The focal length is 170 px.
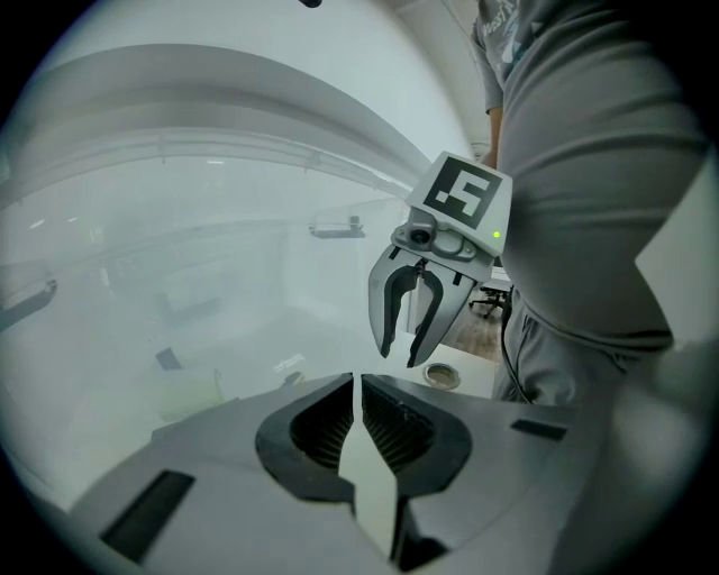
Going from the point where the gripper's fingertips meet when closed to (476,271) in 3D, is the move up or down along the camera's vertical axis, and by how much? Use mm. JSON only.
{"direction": "up", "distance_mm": 69}

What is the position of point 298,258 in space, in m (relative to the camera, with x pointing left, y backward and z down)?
(0.189, -0.500, -0.090)

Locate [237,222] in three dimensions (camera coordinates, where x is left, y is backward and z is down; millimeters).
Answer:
(334, -388, -179)

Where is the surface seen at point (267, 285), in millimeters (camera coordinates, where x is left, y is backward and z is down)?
(284, -487, -7)

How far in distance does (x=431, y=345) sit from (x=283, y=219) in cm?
53.2

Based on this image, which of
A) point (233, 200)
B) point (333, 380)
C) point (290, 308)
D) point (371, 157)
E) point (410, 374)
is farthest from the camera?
point (371, 157)

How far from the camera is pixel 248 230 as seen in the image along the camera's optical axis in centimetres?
41.7

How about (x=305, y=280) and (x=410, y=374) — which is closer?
(x=410, y=374)

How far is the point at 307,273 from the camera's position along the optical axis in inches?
19.32

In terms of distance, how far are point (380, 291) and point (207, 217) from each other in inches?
18.54

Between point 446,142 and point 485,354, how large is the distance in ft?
6.213

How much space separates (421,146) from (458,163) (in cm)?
99.5

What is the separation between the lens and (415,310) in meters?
1.310

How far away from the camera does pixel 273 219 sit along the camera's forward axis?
18.21 inches

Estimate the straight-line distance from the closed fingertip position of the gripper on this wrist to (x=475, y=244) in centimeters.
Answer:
13.8

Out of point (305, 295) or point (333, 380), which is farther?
point (305, 295)

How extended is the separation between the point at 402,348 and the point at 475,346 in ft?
4.651

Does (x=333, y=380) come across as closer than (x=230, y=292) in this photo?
Yes

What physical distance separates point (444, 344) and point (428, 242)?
4.973ft

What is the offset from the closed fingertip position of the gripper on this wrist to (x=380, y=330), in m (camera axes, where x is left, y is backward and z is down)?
(-0.012, -0.057, -0.010)

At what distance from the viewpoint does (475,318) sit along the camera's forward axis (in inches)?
69.23

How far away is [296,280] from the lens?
51.9 cm

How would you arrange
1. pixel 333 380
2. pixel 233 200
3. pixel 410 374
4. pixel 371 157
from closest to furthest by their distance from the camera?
pixel 333 380 → pixel 410 374 → pixel 233 200 → pixel 371 157

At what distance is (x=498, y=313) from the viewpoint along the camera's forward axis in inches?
71.29

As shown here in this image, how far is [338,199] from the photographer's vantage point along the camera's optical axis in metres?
0.630

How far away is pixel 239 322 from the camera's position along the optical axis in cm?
42.7

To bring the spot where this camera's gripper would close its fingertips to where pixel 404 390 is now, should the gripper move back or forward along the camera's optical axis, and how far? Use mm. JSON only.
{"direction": "back", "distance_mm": 27}
